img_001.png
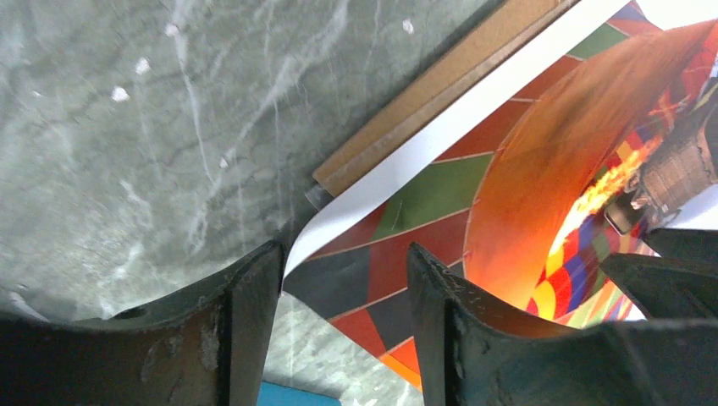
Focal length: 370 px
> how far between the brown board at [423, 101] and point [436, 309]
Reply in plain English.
Measured point to point, the brown board at [423, 101] and point [436, 309] are 8 cm apart.
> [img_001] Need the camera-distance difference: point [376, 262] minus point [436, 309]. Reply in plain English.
The range offset of point [376, 262] beyond point [436, 309] is 8 cm.
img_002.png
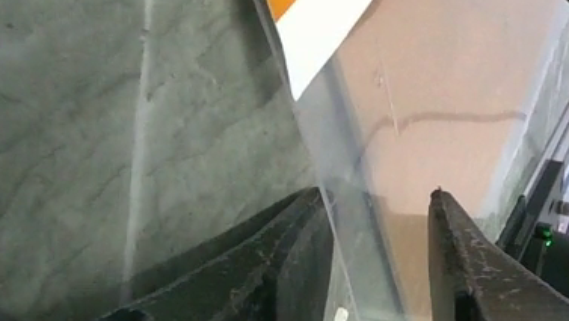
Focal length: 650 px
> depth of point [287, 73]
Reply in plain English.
From the viewpoint of this photo, point [287, 73] is 13 cm away.
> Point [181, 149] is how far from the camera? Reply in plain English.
Relative to the camera, point [181, 149] sits at a depth of 11 cm.
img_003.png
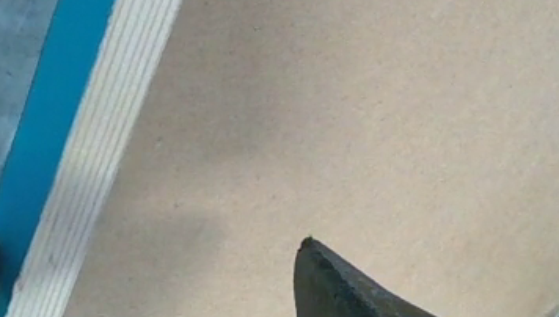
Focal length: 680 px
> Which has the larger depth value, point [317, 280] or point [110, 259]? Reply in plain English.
Of the two, point [317, 280] and point [110, 259], the farther is point [110, 259].
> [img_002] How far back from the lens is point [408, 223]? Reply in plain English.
Along the camera's viewing axis, point [408, 223] is 20 cm out.
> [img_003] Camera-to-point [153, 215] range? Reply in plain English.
The depth of point [153, 215] is 17 cm.
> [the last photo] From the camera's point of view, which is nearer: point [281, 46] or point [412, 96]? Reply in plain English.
Between point [281, 46] and point [412, 96], the one more in the foreground is point [281, 46].
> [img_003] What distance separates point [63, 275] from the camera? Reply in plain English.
Point [63, 275] appears at a camera distance of 16 cm.
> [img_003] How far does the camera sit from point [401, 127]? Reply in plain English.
The camera's distance to point [401, 127] comes out to 22 cm.
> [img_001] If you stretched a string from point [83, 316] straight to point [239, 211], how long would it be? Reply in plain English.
Point [83, 316] and point [239, 211] sit about 7 cm from each other.
